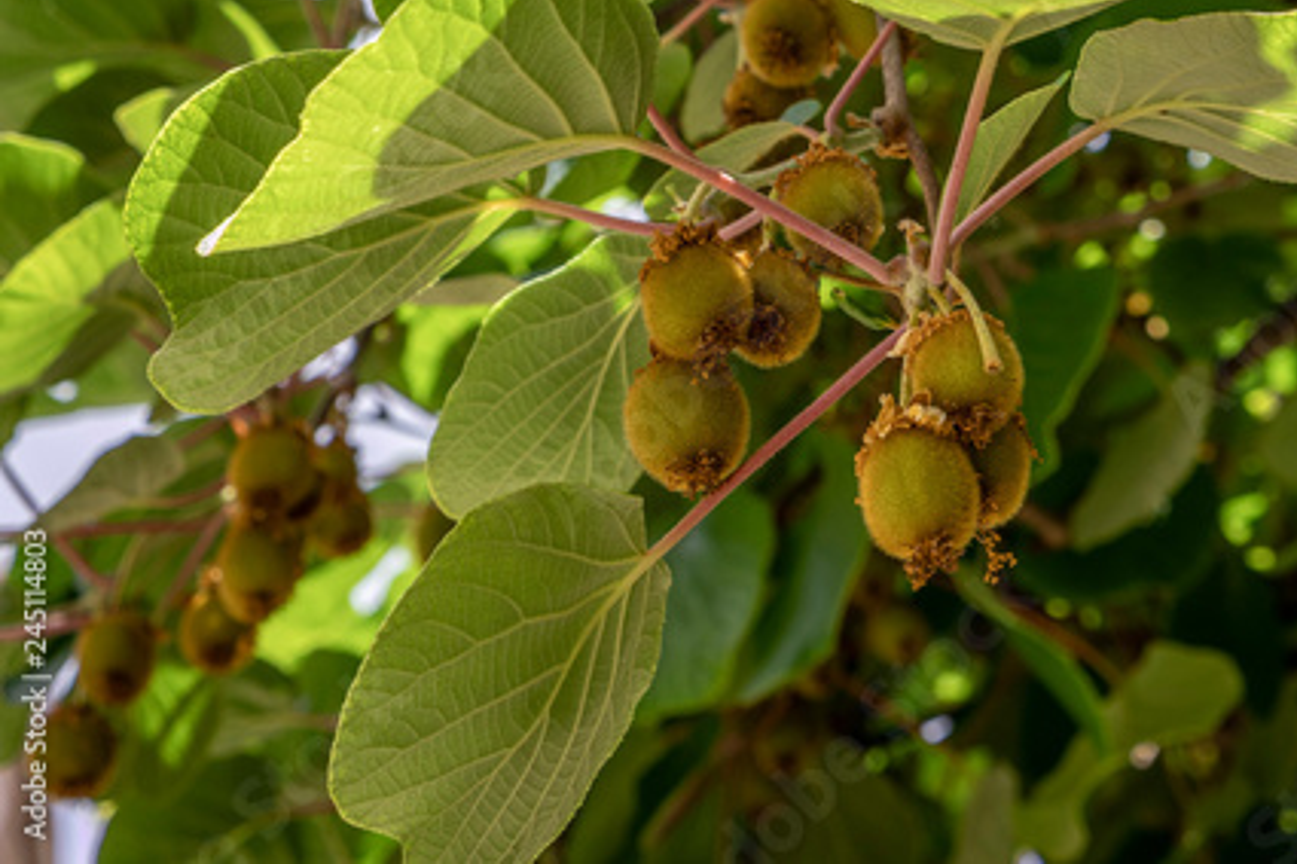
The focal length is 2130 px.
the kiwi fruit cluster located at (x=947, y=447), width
~0.039 meters
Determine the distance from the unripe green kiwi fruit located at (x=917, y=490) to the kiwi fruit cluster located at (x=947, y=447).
~0.013 meters
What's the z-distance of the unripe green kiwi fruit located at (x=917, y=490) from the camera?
~0.498 meters
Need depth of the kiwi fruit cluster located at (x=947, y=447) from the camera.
~0.502 meters
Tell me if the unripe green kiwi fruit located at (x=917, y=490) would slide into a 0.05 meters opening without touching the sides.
Yes
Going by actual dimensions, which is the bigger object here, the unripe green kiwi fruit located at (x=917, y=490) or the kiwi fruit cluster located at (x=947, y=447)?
The kiwi fruit cluster
